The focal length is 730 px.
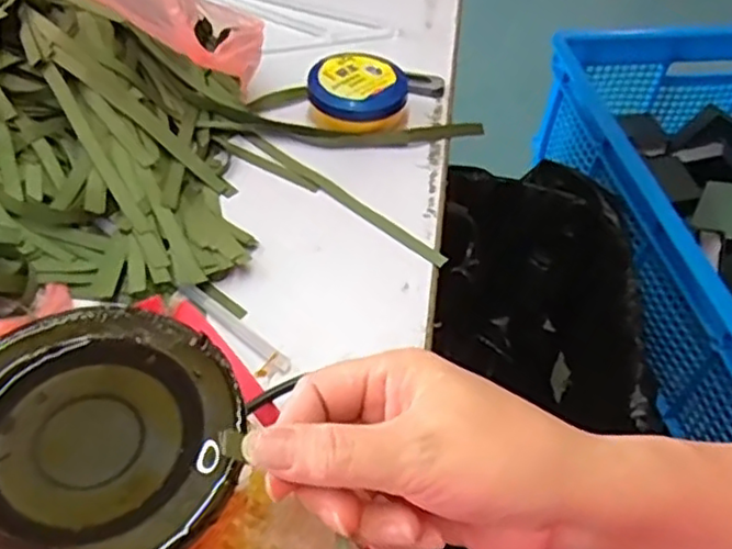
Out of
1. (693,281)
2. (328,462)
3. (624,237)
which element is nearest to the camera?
(328,462)

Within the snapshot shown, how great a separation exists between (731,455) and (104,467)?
25.0 centimetres

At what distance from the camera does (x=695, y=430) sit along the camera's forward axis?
84.5 cm

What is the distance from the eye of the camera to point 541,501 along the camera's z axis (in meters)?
0.255

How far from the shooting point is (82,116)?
0.476 metres

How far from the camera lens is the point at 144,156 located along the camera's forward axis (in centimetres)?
47.6

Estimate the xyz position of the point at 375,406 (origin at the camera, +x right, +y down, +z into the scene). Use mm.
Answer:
(4, 51, 282)

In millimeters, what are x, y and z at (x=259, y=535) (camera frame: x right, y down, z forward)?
(-41, 100, 281)

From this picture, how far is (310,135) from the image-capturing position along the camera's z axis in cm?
52.5

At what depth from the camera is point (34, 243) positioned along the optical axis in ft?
1.429

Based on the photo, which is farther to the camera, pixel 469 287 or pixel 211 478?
pixel 469 287

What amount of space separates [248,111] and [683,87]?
0.906 meters

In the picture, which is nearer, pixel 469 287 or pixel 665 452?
pixel 665 452

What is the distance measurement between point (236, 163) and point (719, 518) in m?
0.364

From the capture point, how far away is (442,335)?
3.574 feet

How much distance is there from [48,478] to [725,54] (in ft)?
3.911

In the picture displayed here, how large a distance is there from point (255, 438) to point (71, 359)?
9.3 cm

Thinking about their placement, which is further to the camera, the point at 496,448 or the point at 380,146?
the point at 380,146

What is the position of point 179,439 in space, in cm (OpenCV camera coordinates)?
(-7.2, 6.4, 28.2)

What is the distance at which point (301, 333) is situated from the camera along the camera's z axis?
41.4cm

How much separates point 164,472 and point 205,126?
12.10 inches

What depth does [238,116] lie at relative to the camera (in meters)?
0.532

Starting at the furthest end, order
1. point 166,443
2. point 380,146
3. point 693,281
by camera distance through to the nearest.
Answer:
point 693,281 > point 380,146 > point 166,443
